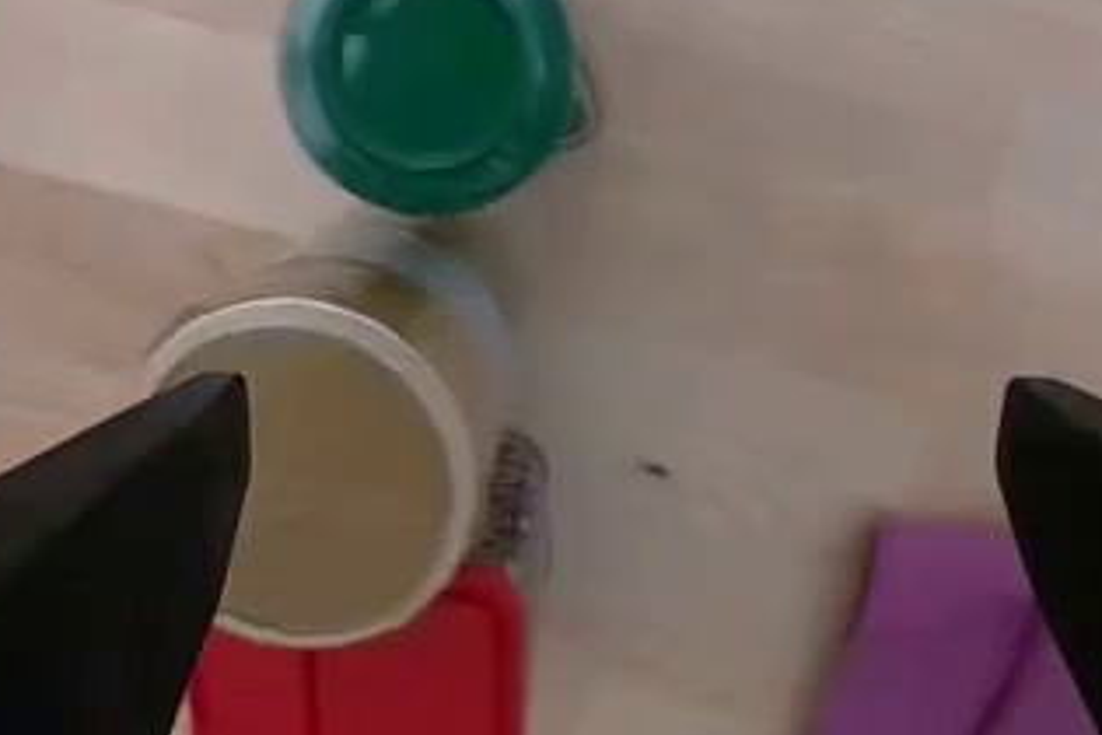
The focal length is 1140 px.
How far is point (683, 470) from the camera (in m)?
0.286
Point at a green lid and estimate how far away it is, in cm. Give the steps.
Position in the image: (428, 82)
Edge pixels: (281, 64), (575, 64)
Span in pixels = 575 − 281 = 294 px
True span ≈ 4.3 cm
Depth = focal length × true span ÷ span in pixels = 1140 × 4.3 ÷ 294 = 16.7 cm
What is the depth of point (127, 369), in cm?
29.5
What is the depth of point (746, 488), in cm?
28.5
